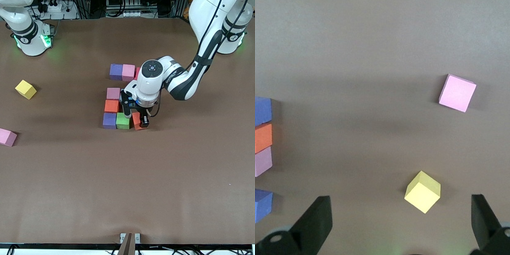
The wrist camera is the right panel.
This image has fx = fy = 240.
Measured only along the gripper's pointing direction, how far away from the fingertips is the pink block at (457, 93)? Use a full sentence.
In the gripper's forward direction, the gap from the tips to the pink block at (457, 93) measures 335 mm.
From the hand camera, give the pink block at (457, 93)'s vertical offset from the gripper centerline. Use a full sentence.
In the tool frame, the up-or-down offset from the tool line to the pink block at (457, 93) is 61 mm up.
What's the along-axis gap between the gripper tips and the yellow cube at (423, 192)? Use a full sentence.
Along the tool axis, the yellow cube at (423, 192) sits beyond the tool tip by 374 mm.
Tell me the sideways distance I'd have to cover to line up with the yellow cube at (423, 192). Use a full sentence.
To line the gripper up with the yellow cube at (423, 192), it needs to move 29 mm right.
